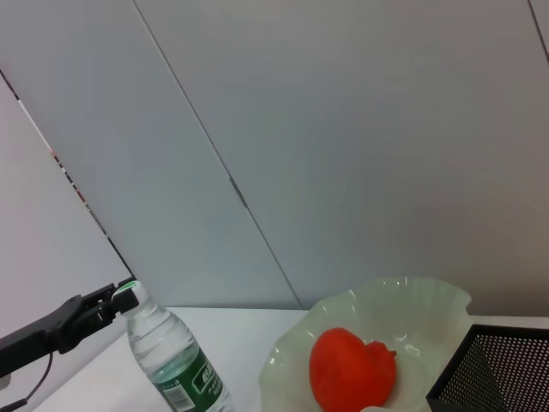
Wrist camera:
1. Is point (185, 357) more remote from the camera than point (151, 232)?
no
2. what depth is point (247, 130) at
0.622m
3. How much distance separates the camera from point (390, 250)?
0.594m
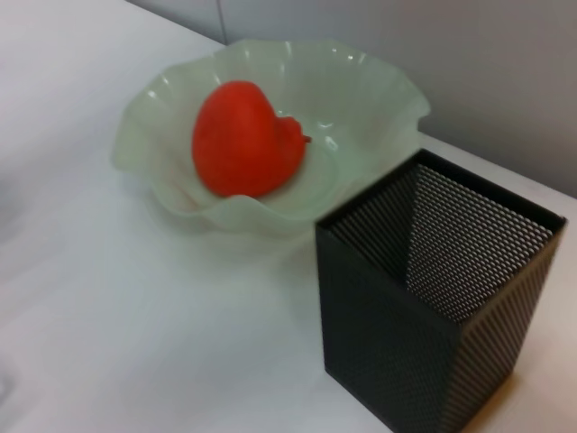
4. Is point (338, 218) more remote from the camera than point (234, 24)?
no
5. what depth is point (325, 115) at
0.454m
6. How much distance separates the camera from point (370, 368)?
0.253m
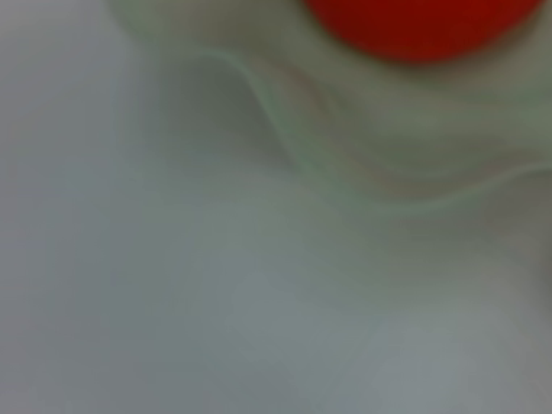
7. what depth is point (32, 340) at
0.231m
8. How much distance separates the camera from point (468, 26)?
0.228m
